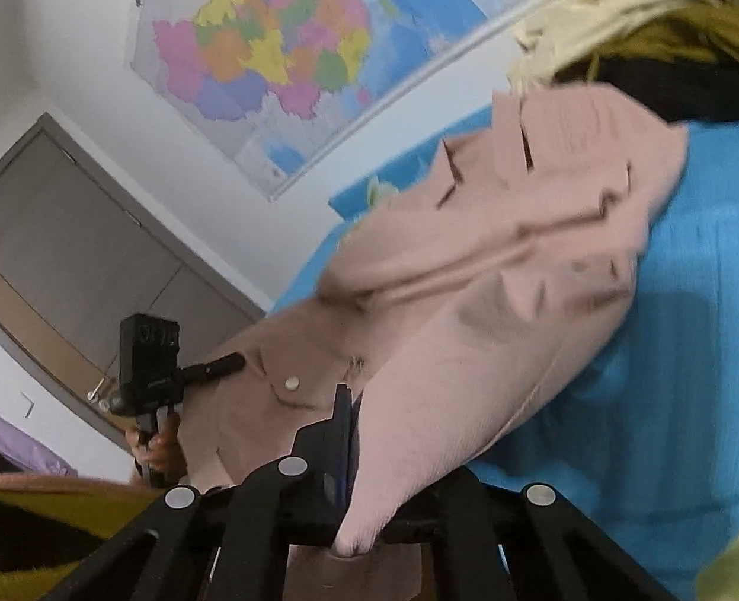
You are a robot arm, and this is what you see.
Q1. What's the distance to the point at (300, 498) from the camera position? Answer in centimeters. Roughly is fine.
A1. 7 centimeters.

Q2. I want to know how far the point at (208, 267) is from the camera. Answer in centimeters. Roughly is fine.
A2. Maybe 147 centimeters.

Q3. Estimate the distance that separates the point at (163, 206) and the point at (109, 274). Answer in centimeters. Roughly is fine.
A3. Just about 37 centimeters.

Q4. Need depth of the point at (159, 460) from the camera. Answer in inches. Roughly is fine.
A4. It's about 11 inches away.

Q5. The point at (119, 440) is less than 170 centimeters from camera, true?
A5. yes

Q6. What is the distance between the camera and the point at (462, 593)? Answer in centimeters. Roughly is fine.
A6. 4 centimeters.

